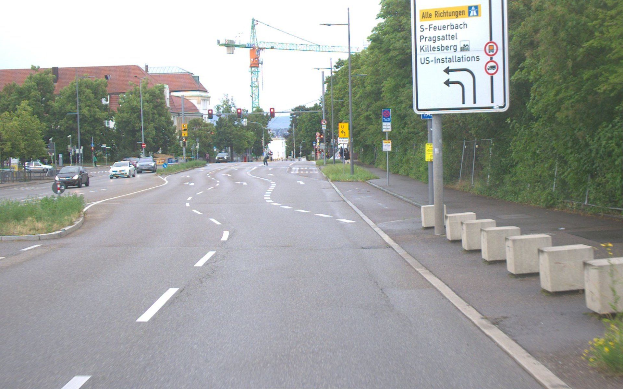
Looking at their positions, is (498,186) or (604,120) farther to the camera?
(498,186)

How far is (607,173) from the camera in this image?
83.7ft

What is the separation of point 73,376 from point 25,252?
1158 centimetres

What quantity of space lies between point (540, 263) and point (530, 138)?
19240 millimetres

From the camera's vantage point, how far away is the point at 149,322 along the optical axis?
1065 centimetres

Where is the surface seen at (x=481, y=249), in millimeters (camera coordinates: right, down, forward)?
(2794, 946, 18067)

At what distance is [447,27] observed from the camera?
21.6 metres

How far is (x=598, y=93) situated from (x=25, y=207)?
544 inches

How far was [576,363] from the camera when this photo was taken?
27.2 ft

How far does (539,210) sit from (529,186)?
7.27 metres

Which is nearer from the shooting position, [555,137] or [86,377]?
[86,377]

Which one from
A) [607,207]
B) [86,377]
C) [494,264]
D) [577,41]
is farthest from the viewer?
[607,207]

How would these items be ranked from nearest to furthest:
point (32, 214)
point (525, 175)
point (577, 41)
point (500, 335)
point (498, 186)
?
point (500, 335) → point (577, 41) → point (32, 214) → point (525, 175) → point (498, 186)

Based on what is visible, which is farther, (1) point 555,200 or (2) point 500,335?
(1) point 555,200

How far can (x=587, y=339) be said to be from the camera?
29.8 ft

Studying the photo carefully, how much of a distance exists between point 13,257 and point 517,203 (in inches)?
623

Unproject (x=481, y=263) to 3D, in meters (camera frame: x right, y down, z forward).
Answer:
(2.45, 1.03, 15.82)

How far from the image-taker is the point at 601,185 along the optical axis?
25345 millimetres

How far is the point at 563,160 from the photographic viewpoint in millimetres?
31204

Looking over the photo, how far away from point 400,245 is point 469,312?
898 centimetres

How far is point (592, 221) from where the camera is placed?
22.2m

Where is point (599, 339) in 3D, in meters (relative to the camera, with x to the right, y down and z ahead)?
(2.36, 1.20, 9.05)

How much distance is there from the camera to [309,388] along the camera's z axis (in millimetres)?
7630
